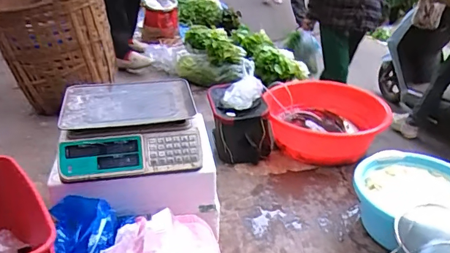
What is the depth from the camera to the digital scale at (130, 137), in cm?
107.1
